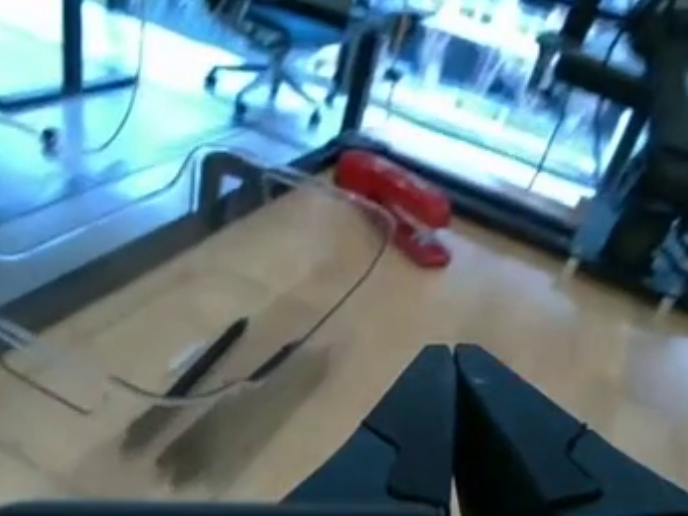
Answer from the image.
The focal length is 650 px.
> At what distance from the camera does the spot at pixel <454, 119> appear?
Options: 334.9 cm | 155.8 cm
334.9 cm
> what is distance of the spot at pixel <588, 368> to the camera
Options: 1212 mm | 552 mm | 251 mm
552 mm
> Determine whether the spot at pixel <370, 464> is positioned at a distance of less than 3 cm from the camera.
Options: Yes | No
No
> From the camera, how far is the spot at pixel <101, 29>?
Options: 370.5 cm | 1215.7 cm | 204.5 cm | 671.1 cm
370.5 cm
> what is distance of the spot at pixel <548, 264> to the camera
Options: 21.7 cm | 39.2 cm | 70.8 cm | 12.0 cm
70.8 cm
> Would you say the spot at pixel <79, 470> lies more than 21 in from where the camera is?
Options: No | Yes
No
